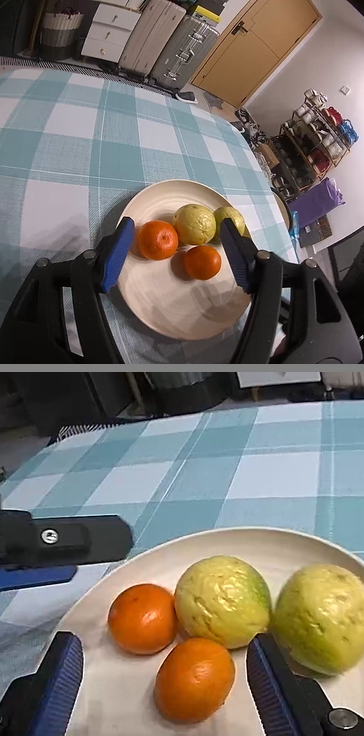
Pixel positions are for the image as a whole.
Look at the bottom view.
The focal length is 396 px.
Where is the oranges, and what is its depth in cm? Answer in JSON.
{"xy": [143, 619], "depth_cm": 21.1}
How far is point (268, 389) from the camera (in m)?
1.576
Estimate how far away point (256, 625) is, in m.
0.185
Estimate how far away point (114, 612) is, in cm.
22.0
